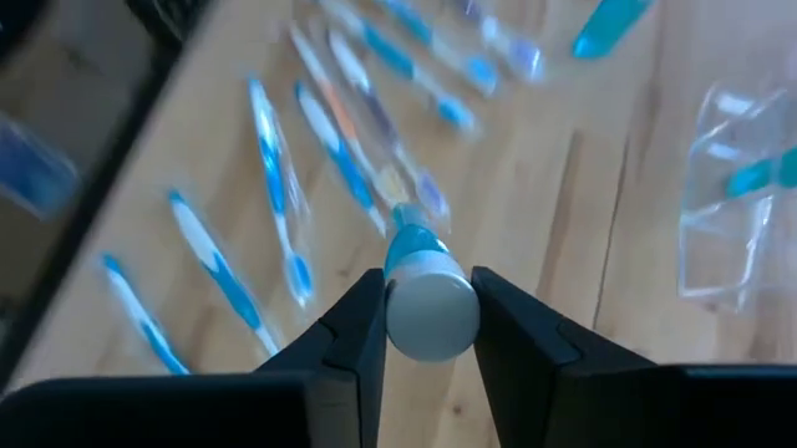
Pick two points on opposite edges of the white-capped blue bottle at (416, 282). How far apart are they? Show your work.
Real size ≈ 1.7 cm
Endpoints: (387, 284), (467, 280)
Size in the image = √((467 − 387)² + (284 − 280)²) = 80 px
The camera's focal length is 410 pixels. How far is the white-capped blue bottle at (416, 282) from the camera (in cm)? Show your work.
Distance = focal length × real size ÷ size in the image = 410 × 1.7 ÷ 80 = 8.7 cm
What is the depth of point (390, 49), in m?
0.322
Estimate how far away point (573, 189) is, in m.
0.307
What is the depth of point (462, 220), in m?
0.296
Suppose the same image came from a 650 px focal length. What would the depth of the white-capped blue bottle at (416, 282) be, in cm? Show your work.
Distance = focal length × real size ÷ size in the image = 650 × 1.7 ÷ 80 = 13.8 cm
